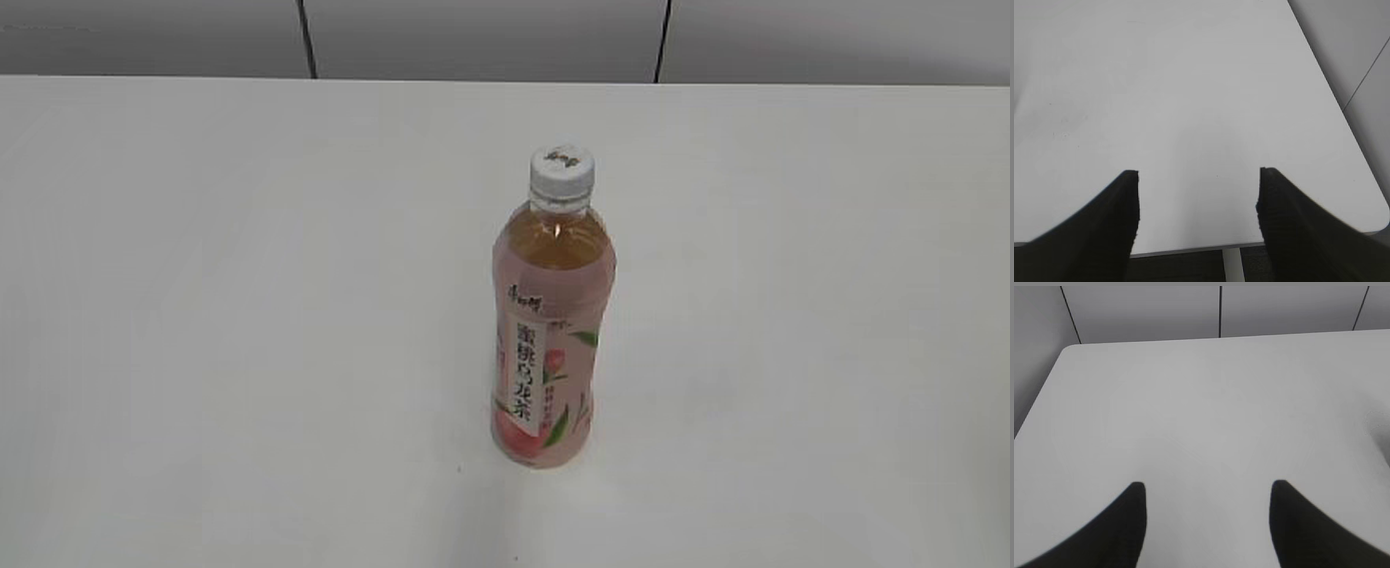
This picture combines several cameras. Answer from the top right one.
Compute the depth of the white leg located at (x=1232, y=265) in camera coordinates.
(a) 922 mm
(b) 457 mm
a
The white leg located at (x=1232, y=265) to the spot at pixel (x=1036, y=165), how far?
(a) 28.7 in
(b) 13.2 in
a
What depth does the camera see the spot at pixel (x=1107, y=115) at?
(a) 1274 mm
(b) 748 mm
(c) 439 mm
c
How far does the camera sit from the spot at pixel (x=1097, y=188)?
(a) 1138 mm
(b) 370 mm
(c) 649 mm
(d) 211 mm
b
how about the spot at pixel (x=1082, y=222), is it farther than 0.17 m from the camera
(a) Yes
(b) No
b
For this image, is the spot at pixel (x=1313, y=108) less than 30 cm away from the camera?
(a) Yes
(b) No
b
